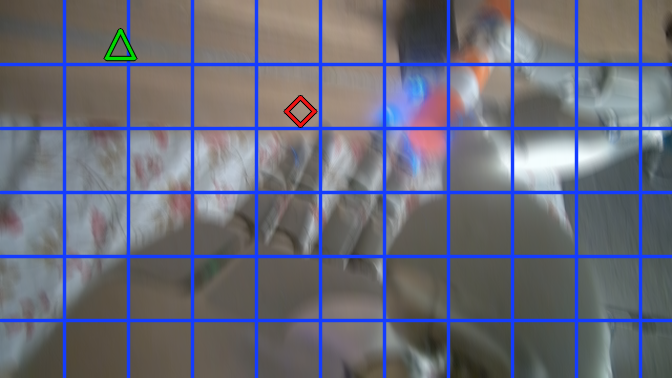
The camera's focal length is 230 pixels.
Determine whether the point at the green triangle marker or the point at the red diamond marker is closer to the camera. The point at the green triangle marker.
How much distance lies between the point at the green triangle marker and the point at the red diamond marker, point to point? 26.9 cm.
